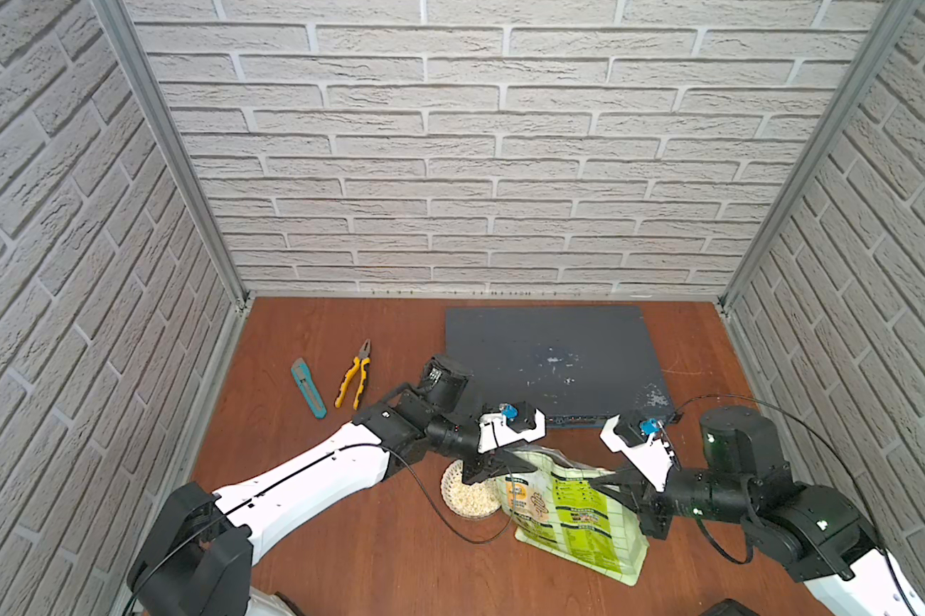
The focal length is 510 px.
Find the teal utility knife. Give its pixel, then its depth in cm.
(300, 369), 108.4 cm
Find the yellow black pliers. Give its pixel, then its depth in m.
(361, 361), 1.092 m
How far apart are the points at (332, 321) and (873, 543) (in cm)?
101.2
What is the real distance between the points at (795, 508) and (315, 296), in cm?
105.3
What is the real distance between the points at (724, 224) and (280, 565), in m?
1.102
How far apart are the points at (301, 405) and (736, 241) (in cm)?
100.5
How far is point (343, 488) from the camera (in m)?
0.541
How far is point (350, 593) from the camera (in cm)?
82.0
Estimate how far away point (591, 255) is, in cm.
118.3
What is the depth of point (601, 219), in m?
1.110
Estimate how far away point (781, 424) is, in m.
1.081
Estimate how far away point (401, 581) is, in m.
0.832
